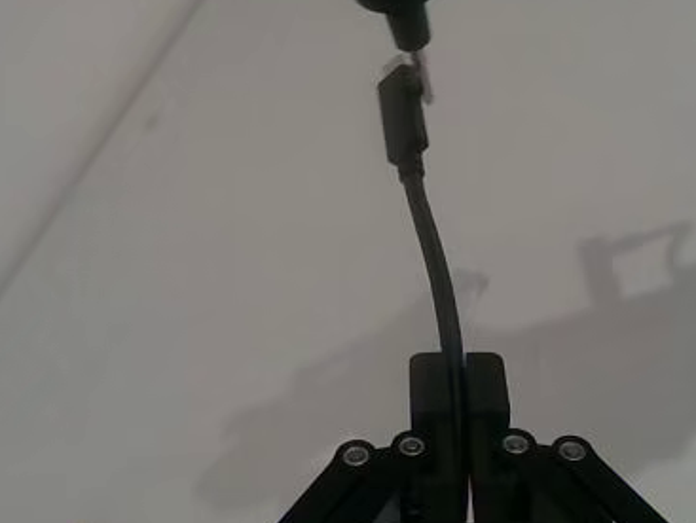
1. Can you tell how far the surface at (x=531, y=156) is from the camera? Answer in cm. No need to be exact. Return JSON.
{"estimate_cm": 33}
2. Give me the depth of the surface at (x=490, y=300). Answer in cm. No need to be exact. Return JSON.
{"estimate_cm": 29}
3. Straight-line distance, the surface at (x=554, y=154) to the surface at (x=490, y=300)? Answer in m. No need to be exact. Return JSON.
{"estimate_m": 0.08}
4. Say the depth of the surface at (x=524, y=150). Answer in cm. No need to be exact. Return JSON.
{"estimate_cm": 33}
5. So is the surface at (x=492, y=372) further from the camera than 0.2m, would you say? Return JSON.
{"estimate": false}
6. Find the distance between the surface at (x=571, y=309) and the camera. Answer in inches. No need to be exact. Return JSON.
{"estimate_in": 11}
